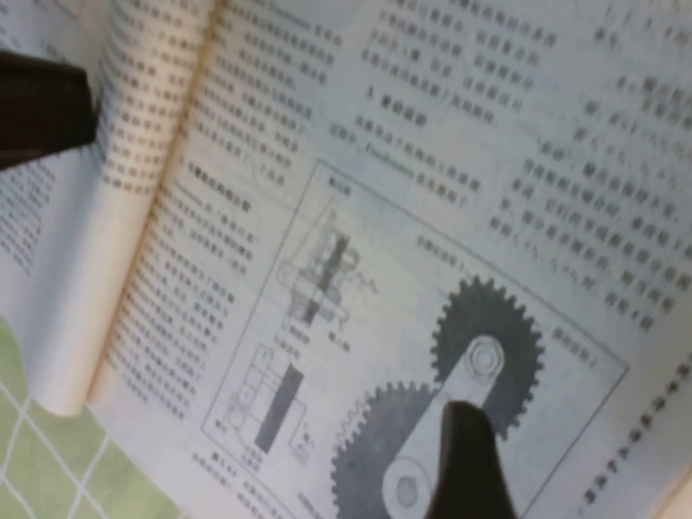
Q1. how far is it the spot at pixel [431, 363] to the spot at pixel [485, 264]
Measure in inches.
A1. 1.3 inches

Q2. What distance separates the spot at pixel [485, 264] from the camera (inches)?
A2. 7.0 inches

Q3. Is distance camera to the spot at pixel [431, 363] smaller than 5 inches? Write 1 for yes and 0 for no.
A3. 0

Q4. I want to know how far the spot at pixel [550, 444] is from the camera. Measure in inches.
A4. 6.6 inches

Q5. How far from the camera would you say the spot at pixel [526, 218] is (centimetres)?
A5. 17.1 centimetres

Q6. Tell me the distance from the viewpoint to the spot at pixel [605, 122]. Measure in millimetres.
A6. 159 millimetres

